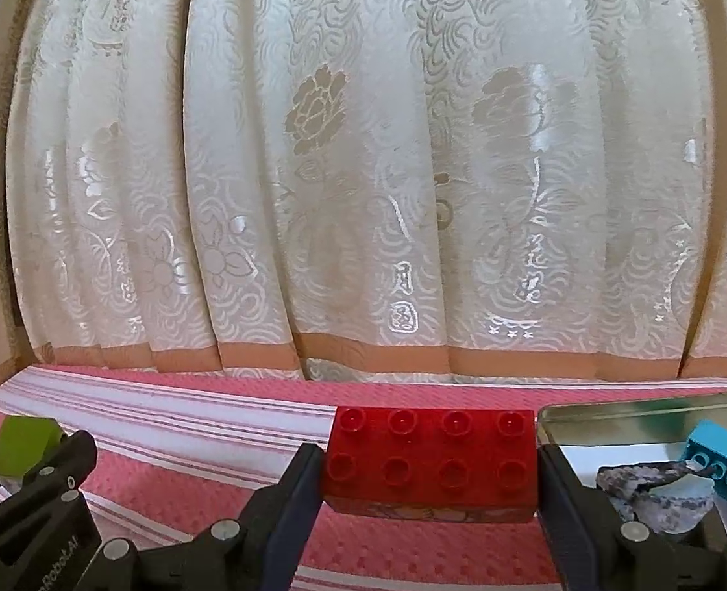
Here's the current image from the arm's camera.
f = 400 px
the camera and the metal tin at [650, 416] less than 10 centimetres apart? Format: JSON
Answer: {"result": false}
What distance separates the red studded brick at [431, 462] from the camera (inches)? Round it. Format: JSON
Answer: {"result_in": 4}
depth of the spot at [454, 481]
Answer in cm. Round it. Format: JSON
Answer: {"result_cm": 9}
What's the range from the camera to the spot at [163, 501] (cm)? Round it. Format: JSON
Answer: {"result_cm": 23}
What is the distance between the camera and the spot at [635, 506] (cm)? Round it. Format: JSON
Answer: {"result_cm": 14}
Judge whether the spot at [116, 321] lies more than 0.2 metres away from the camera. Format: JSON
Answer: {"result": true}
